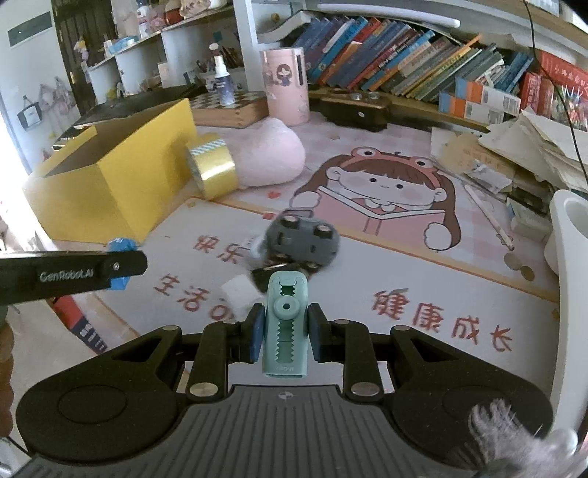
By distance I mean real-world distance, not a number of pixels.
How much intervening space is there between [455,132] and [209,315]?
56.5 centimetres

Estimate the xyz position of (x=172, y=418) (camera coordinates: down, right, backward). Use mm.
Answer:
(36, -23, -44)

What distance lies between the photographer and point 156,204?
34.4 centimetres

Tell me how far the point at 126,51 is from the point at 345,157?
123.2 centimetres

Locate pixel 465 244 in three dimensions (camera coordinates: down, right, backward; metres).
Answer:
(0.000, 0.202, -0.258)

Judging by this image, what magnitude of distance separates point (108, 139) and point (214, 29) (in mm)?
780

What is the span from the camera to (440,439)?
0.04m

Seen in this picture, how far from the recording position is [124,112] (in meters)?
0.81

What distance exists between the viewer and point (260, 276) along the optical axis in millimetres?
249

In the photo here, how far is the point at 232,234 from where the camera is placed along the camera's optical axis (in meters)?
0.31

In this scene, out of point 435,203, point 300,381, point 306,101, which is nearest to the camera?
point 300,381

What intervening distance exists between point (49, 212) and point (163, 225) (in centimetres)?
20.3

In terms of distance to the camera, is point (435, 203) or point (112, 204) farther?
point (435, 203)

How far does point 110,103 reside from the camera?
1013mm

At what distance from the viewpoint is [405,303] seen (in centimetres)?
22.1

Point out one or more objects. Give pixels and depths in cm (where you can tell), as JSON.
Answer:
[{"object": "spray bottle", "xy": [222, 85], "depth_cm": 52.2}, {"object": "small white box", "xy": [239, 294], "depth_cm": 21.7}, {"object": "white holder", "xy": [568, 235]}, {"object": "grey toy car", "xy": [301, 239], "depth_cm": 24.2}, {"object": "mint green crocodile-shaped clip", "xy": [285, 327], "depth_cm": 13.5}]

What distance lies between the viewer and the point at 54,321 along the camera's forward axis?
1.15m

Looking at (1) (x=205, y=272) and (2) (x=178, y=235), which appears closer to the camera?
(1) (x=205, y=272)
